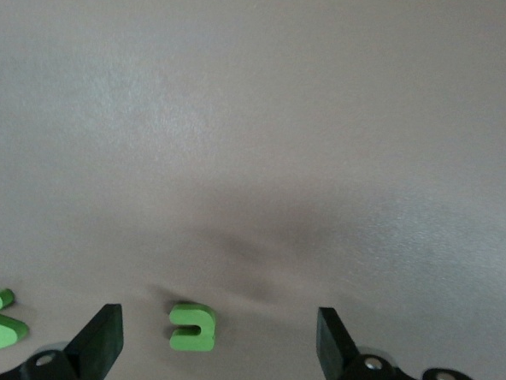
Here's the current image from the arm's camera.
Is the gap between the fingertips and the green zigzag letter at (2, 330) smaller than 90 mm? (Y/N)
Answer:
N
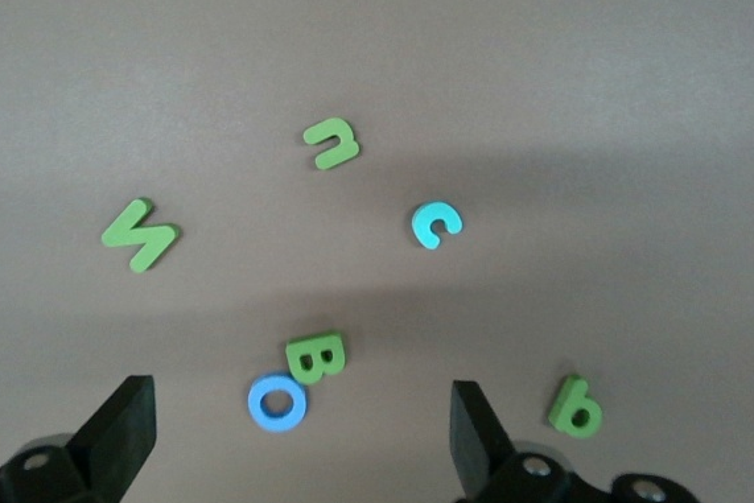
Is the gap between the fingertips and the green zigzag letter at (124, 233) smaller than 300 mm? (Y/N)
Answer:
Y
